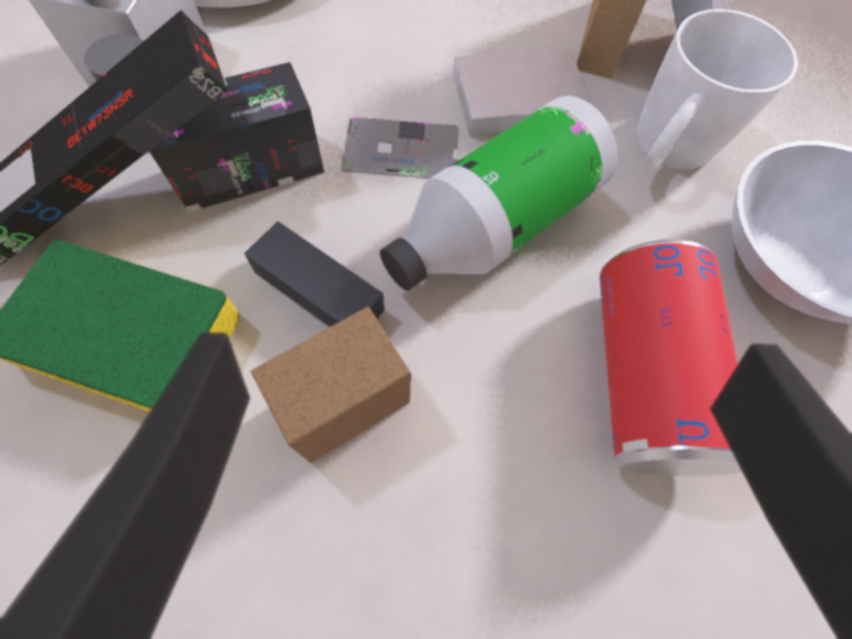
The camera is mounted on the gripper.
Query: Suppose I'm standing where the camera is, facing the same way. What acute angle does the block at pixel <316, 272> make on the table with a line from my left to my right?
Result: about 36°
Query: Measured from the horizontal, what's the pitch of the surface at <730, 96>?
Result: about 90°
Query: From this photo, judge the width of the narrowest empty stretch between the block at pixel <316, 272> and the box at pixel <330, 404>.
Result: about 7 millimeters
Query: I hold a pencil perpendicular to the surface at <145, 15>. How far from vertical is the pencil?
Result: about 90°
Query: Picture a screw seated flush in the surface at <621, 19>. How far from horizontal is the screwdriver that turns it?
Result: about 0°
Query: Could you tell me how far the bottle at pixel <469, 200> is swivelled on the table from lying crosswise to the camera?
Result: about 40°
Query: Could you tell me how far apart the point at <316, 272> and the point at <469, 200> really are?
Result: about 103 millimeters
